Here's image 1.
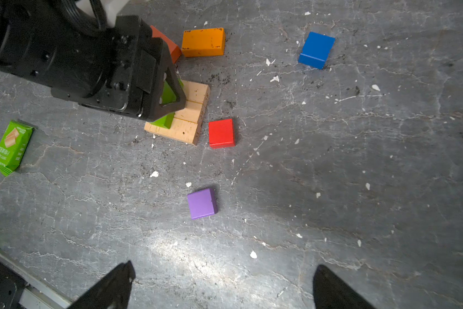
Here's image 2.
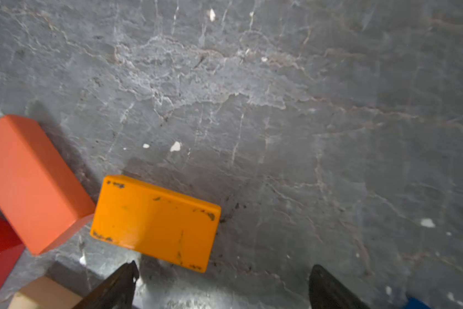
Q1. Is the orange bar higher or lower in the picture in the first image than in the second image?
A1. Higher

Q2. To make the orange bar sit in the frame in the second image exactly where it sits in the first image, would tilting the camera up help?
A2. No

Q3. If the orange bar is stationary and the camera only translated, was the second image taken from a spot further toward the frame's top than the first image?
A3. Yes

